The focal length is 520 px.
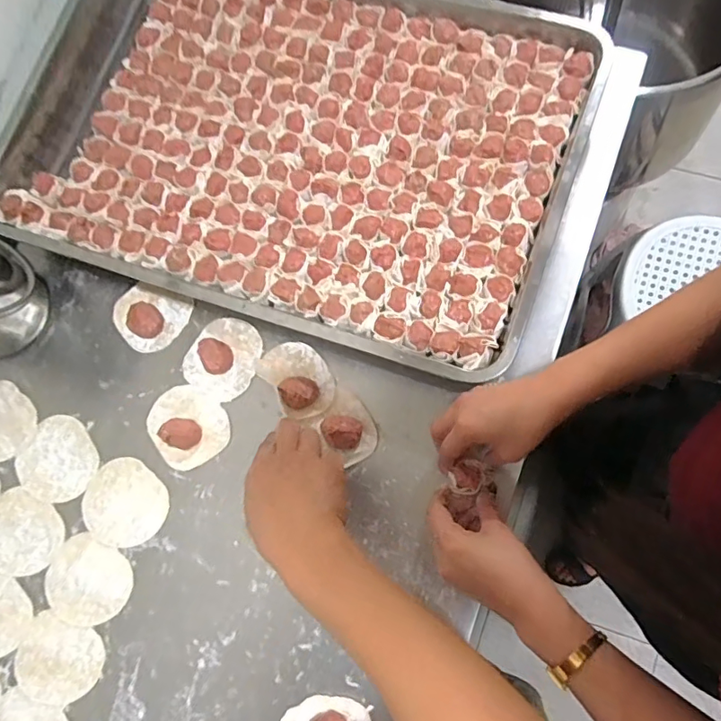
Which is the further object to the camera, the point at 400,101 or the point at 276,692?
the point at 400,101

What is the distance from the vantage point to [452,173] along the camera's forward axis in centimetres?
54.9

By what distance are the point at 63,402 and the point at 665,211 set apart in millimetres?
1390

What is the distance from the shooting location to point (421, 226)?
540 mm

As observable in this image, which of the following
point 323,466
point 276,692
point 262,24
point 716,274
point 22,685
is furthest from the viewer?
point 262,24

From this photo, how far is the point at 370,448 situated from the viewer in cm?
51.4

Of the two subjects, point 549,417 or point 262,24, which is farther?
point 262,24

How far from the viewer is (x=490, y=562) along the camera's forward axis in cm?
39.3

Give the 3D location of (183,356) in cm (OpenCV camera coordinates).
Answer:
(-17.6, 0.1, 58.8)

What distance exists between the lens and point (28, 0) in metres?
0.677

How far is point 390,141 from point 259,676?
0.541 m

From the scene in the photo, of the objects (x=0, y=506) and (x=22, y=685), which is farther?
(x=0, y=506)

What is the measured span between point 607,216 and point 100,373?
1.235m

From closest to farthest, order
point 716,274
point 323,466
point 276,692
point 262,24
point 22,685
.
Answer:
point 716,274, point 323,466, point 276,692, point 22,685, point 262,24

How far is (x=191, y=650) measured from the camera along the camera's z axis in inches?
19.72

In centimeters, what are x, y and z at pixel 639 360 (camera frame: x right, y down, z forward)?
(20.2, 0.0, 35.0)

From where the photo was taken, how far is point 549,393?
1.267ft

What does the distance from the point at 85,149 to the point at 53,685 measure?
54.2 cm

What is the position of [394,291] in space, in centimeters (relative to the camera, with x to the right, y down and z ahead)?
(3.8, -6.5, 52.6)

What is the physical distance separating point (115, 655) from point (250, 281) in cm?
38.2

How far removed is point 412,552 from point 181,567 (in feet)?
0.743

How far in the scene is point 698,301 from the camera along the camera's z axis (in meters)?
0.336

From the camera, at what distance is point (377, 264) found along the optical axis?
535 mm
